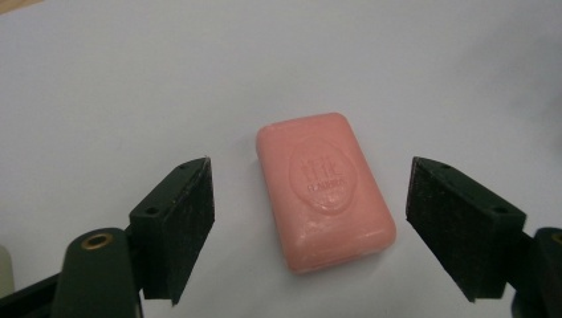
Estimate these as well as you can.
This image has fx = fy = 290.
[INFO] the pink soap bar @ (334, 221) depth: 5.0 inches.
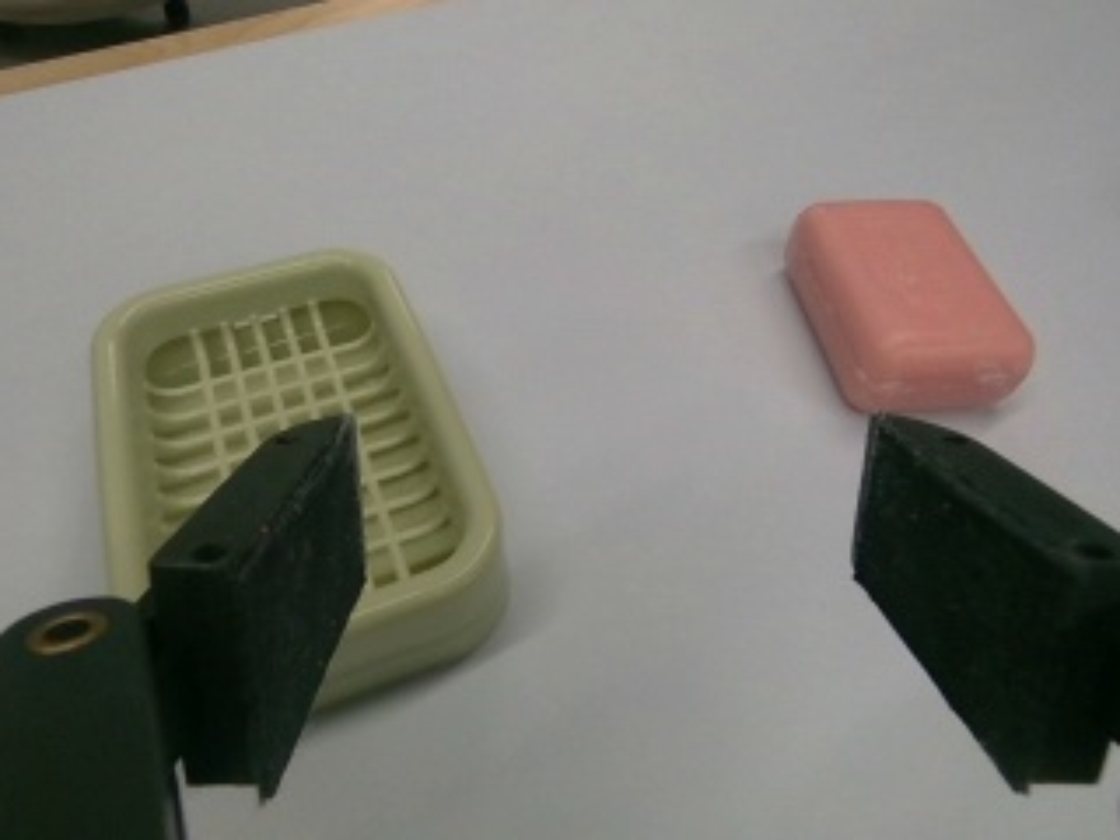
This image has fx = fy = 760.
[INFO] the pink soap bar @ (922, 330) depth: 8.7 inches.
